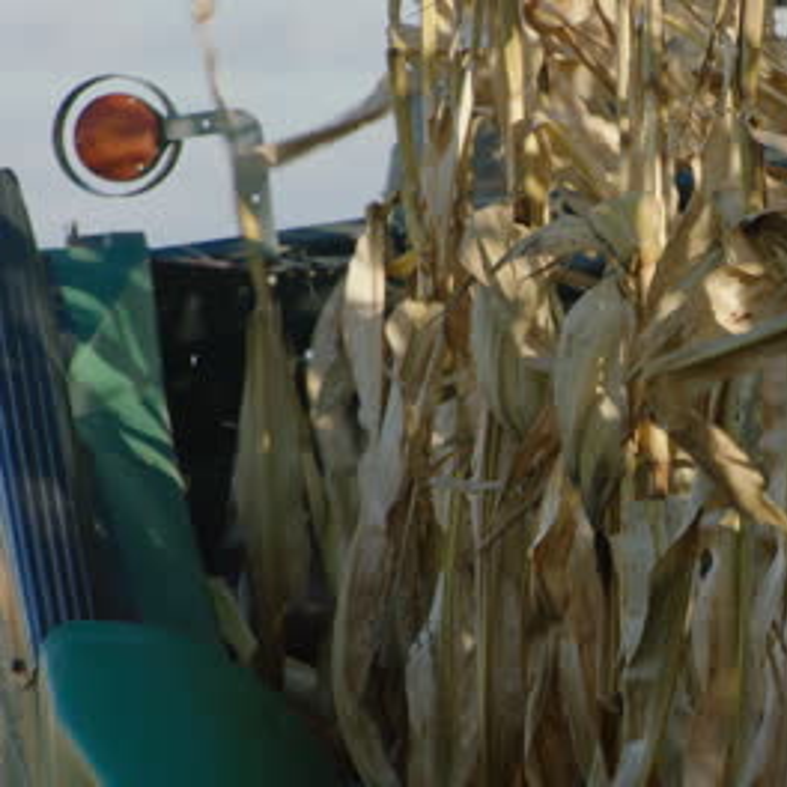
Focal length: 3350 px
Input: What distance is the green metal panel at x=132, y=430 from the camera at?
Output: From the viewpoint of this photo, the green metal panel at x=132, y=430 is 3.58m away.
Input: Please tell me the depth of the amber lamp lens at x=117, y=138 as seen from the camera.
Output: The distance between the camera and the amber lamp lens at x=117, y=138 comes out to 4.00m.
Input: Compared with the spot at pixel x=588, y=669, is the spot at pixel x=281, y=469 closer to the camera? Yes or no?
Output: no
Input: How far from the camera would you say the spot at pixel x=597, y=544 is?
Output: The photo places the spot at pixel x=597, y=544 at a depth of 2.98m.
Input: Tell me the distance from the camera to the spot at pixel x=183, y=347.
Output: From where the picture was taken, the spot at pixel x=183, y=347 is about 3.77m away.
Input: Taking depth into account, what's the distance between the green metal panel at x=132, y=430 and the amber lamp lens at x=117, y=138?
Output: The vector from the green metal panel at x=132, y=430 to the amber lamp lens at x=117, y=138 has a length of 0.55m.
